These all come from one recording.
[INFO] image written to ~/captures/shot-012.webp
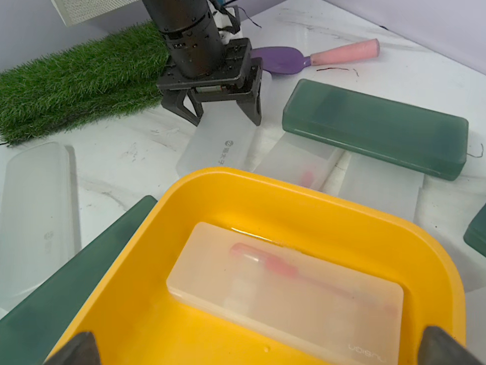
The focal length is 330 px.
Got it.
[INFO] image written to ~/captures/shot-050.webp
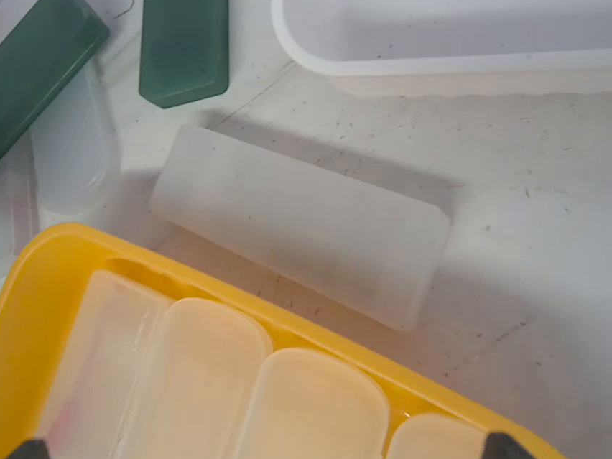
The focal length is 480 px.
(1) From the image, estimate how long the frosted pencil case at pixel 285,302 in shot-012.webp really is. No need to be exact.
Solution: 19 cm
